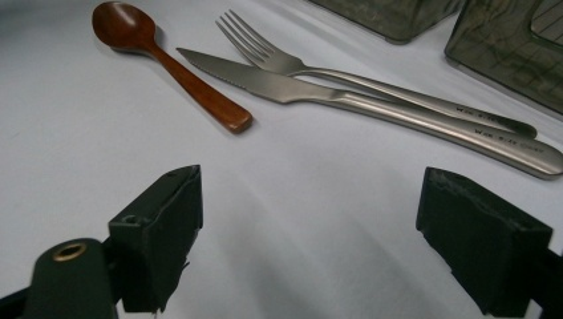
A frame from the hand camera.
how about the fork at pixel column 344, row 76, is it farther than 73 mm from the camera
yes
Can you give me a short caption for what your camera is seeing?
A robot gripper's open jaws in front of cutlery laid out on a white surface.
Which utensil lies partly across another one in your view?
The knife lies partly across the fork.
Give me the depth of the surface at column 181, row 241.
76 mm
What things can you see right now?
I can see a wooden spoon, a metal fork, a metal knife, parts of dark translucent containers, and my two black gripper jaws over a white surface.
